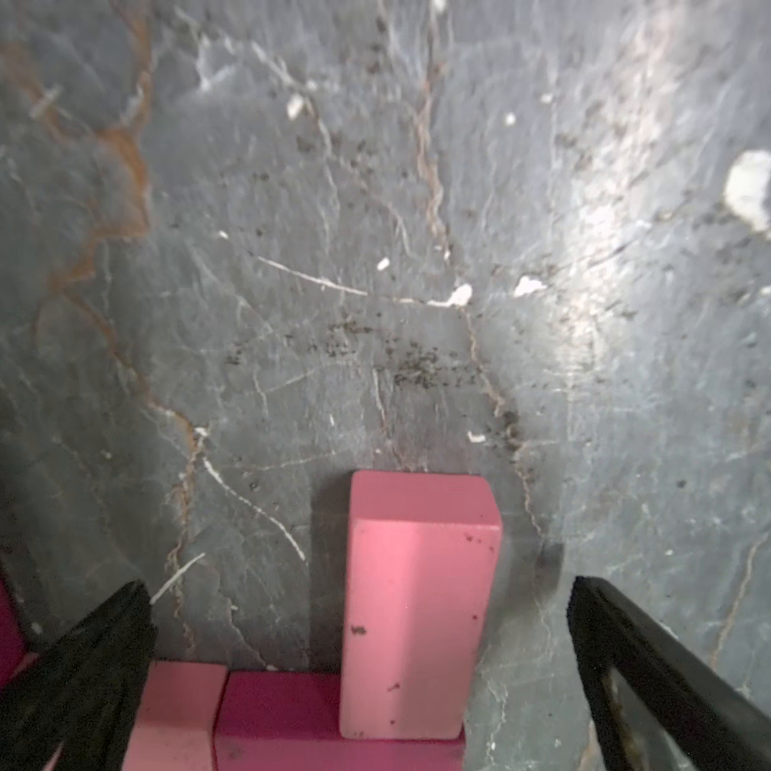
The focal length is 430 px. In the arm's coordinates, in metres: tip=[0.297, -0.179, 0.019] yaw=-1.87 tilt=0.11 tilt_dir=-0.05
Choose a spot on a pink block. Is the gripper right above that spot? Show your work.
Pink block: pixel (416, 602)
Going straight down, the gripper lands at: (365, 612)
Error right in the image ≈ 0.010 m
Error up in the image ≈ 0.009 m
Image right, in the arm's axes = (cos(yaw), sin(yaw)) = (cos(-1.87), sin(-1.87)) = (-0.295, -0.956)
Image up, in the arm's axes = (-sin(yaw), cos(yaw)) = (0.956, -0.295)
Move = error right × image right + error up × image up = 0.010 × (-0.295, -0.956) + 0.009 × (0.956, -0.295) = (0.006, -0.012) m
Target = tip + move = (0.297, -0.179) + (0.006, -0.012) = (0.303, -0.191) m
Length of the move = √(0.006² + (-0.012)²) = 0.013 m
Lined up (within 0.02 m)? 0.013 < 0.02, so yes
